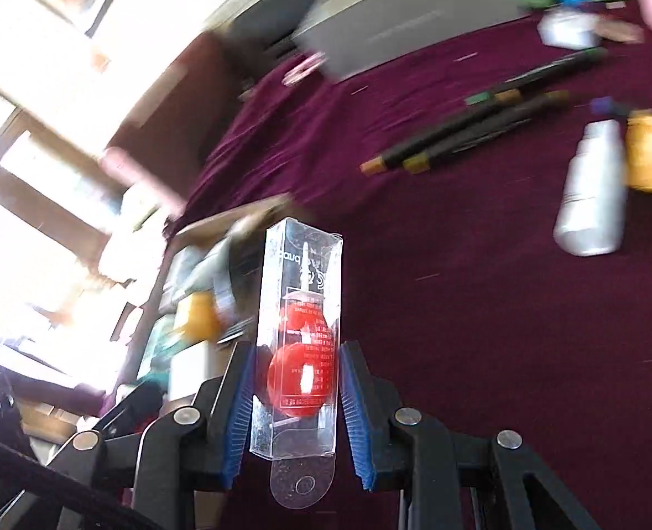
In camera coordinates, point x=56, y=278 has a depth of 237.2 cm.
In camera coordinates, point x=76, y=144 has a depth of 249.6 cm.
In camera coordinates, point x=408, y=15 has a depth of 31.4 cm.
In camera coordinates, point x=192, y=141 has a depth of 138.4 cm.
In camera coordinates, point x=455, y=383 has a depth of 17.5 cm.
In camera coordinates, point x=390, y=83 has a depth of 36.2 cm.
